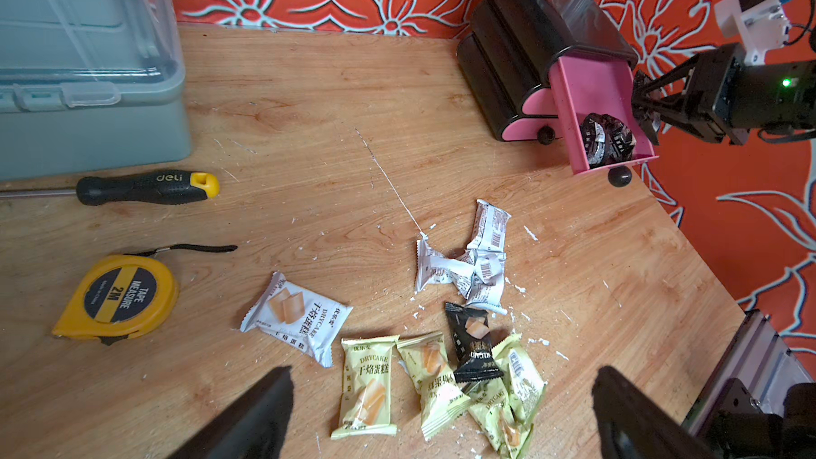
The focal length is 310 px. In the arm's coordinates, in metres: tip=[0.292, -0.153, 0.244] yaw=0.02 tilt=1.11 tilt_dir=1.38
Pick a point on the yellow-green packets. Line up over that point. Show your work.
Yellow-green packets: at (366, 386)
Where the gripper would land: (344, 410)
Offset right in the image ≈ 0.014 m
Offset up in the image ≈ 0.017 m
Image right, in the arm's axes = (cos(yaw), sin(yaw)) = (cos(0.02), sin(0.02)) = (1.000, 0.020)
Image up, in the arm's axes = (-sin(yaw), cos(yaw)) = (-0.020, 1.000)
Move = offset right × image right + offset up × image up = 0.014 × (1.000, 0.020) + 0.017 × (-0.020, 1.000) = (0.014, 0.017) m
Goal = tip + move = (0.292, -0.153) + (0.014, 0.017) = (0.306, -0.136) m
Distance to move = √(0.014² + 0.017²) = 0.022 m
Lined up before the move (within 0.02 m)? 0.022 ≥ 0.02, so no
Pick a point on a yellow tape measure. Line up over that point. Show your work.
Yellow tape measure: at (116, 297)
Where the gripper would land: (344, 410)
Offset right in the image ≈ -0.183 m
Offset up in the image ≈ 0.067 m
Image right, in the arm's axes = (cos(yaw), sin(yaw)) = (cos(0.02), sin(0.02)) = (1.000, 0.020)
Image up, in the arm's axes = (-sin(yaw), cos(yaw)) = (-0.020, 1.000)
Move = offset right × image right + offset up × image up = -0.183 × (1.000, 0.020) + 0.067 × (-0.020, 1.000) = (-0.184, 0.063) m
Goal = tip + move = (0.292, -0.153) + (-0.184, 0.063) = (0.108, -0.090) m
Distance to move = √((-0.184)² + 0.063²) = 0.194 m
Lined up before the move (within 0.02 m)? 0.194 ≥ 0.02, so no
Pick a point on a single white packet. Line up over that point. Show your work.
Single white packet: at (296, 316)
Where the gripper would land: (344, 410)
Offset right in the image ≈ -0.055 m
Offset up in the image ≈ 0.067 m
Image right, in the arm's axes = (cos(yaw), sin(yaw)) = (cos(0.02), sin(0.02)) = (1.000, 0.020)
Image up, in the arm's axes = (-sin(yaw), cos(yaw)) = (-0.020, 1.000)
Move = offset right × image right + offset up × image up = -0.055 × (1.000, 0.020) + 0.067 × (-0.020, 1.000) = (-0.056, 0.066) m
Goal = tip + move = (0.292, -0.153) + (-0.056, 0.066) = (0.236, -0.087) m
Distance to move = √((-0.056)² + 0.066²) = 0.087 m
Lined up before the move (within 0.02 m)? 0.087 ≥ 0.02, so no
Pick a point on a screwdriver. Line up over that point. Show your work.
Screwdriver: at (145, 186)
Where the gripper would land: (344, 410)
Offset right in the image ≈ -0.203 m
Offset up in the image ≈ 0.158 m
Image right, in the arm's axes = (cos(yaw), sin(yaw)) = (cos(0.02), sin(0.02)) = (1.000, 0.020)
Image up, in the arm's axes = (-sin(yaw), cos(yaw)) = (-0.020, 1.000)
Move = offset right × image right + offset up × image up = -0.203 × (1.000, 0.020) + 0.158 × (-0.020, 1.000) = (-0.206, 0.154) m
Goal = tip + move = (0.292, -0.153) + (-0.206, 0.154) = (0.086, 0.001) m
Distance to move = √((-0.206)² + 0.154²) = 0.257 m
Lined up before the move (within 0.02 m)? 0.257 ≥ 0.02, so no
